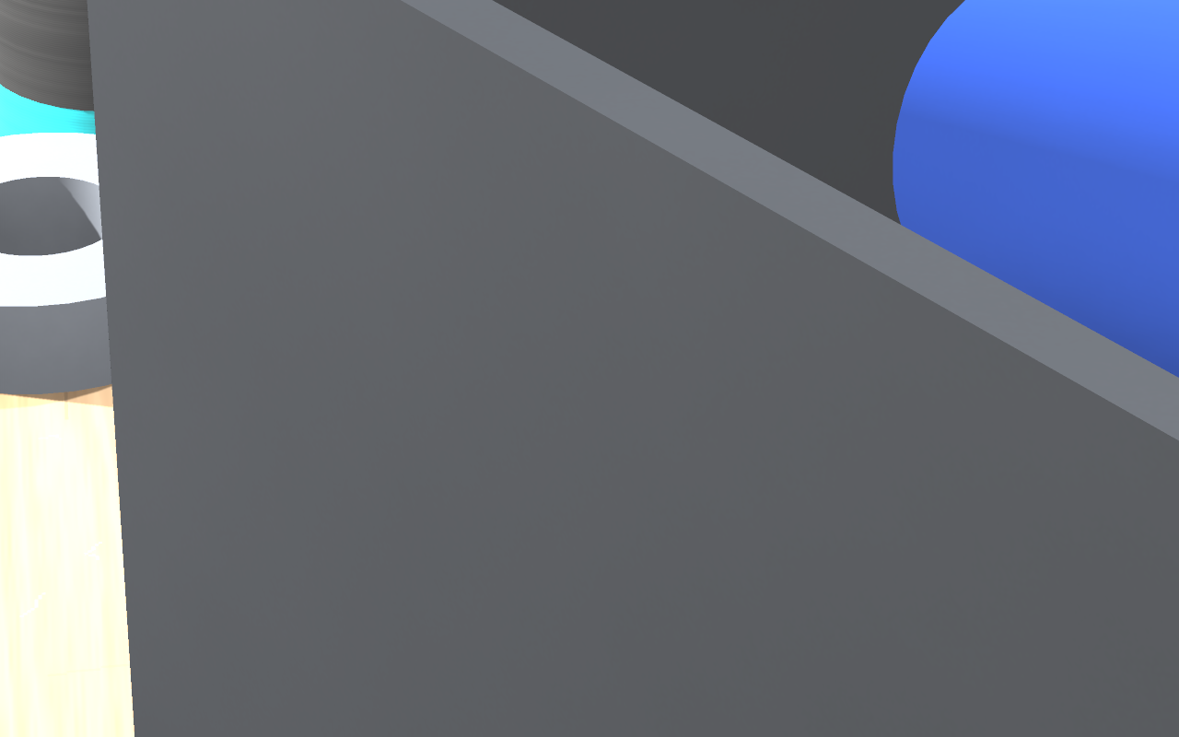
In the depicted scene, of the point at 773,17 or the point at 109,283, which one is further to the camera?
the point at 773,17

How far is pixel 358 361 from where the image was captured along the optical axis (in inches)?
16.61

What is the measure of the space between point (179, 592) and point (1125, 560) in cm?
19.5

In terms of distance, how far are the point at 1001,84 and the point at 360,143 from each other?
0.108m

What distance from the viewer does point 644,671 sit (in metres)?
0.393

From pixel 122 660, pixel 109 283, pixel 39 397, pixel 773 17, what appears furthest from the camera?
pixel 39 397

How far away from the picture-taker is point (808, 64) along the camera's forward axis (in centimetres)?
53.2

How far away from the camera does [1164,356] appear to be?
45.2cm

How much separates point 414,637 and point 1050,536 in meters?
0.125

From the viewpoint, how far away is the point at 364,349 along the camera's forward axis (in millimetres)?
420

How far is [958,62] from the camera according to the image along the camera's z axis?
48.1cm

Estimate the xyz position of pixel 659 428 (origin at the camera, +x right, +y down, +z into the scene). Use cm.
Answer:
(0.8, 0.7, 37.5)

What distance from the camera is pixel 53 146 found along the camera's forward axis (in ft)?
2.235

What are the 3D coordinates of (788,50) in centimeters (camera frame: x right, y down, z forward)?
(3.1, -4.9, 52.8)

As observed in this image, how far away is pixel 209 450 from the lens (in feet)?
1.512

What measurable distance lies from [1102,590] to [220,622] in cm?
18.1

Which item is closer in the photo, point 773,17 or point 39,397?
point 773,17

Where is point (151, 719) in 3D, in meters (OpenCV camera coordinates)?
(-0.065, 0.052, 0.503)

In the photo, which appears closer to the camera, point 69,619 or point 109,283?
point 109,283

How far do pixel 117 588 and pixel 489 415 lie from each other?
7.74 inches

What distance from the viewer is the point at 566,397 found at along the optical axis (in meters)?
0.388

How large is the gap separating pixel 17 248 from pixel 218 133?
25.5cm

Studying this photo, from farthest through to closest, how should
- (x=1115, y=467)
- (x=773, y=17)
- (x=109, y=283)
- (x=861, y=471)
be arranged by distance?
(x=773, y=17) > (x=109, y=283) > (x=861, y=471) > (x=1115, y=467)
